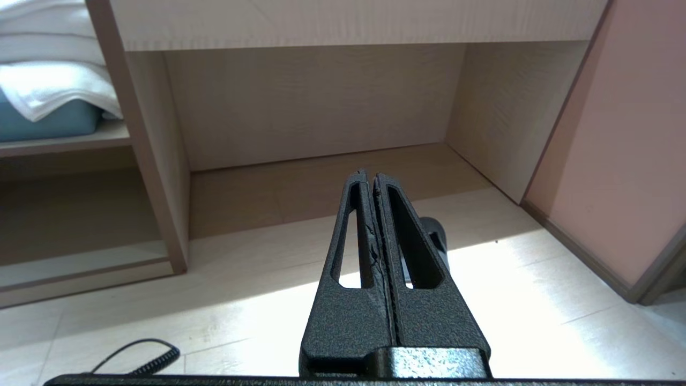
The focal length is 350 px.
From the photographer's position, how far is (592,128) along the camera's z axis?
1006 millimetres

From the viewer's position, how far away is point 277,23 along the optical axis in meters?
0.69

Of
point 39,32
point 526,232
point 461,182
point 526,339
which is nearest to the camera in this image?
point 39,32

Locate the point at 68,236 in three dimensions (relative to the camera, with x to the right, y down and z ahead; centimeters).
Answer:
(-76.3, 12.1, 94.6)

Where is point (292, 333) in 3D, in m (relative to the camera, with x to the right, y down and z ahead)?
(-0.128, 0.342, 0.842)

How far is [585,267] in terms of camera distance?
106.8 cm

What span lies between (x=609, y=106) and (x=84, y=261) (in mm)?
1470

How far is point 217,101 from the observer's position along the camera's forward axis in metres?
1.23

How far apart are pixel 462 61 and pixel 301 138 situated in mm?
754

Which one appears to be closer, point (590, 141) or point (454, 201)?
point (590, 141)

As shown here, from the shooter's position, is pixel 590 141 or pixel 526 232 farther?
pixel 526 232

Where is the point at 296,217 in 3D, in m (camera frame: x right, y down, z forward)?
(-0.165, 0.084, 1.180)

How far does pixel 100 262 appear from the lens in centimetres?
88.3

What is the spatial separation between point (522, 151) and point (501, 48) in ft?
1.25

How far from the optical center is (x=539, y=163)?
119.1cm

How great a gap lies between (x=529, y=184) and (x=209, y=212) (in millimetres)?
1136

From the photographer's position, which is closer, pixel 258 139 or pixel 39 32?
pixel 39 32

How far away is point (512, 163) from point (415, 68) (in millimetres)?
540

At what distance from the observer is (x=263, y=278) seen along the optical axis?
96.9cm

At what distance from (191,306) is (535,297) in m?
0.94

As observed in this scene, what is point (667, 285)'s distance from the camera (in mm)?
910

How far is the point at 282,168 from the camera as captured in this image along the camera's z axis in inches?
55.49

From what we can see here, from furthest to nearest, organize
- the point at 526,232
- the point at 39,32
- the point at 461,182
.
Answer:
the point at 461,182
the point at 526,232
the point at 39,32
